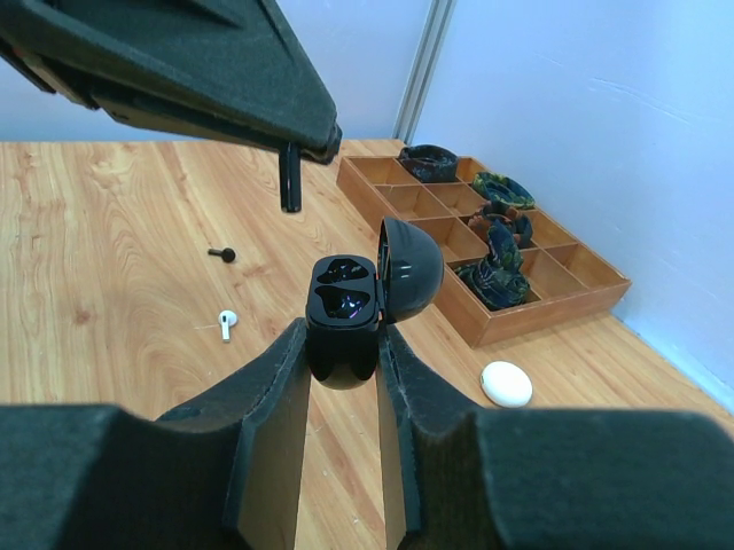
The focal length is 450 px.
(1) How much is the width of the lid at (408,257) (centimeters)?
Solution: 2.0cm
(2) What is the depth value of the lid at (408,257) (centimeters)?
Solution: 12.1cm
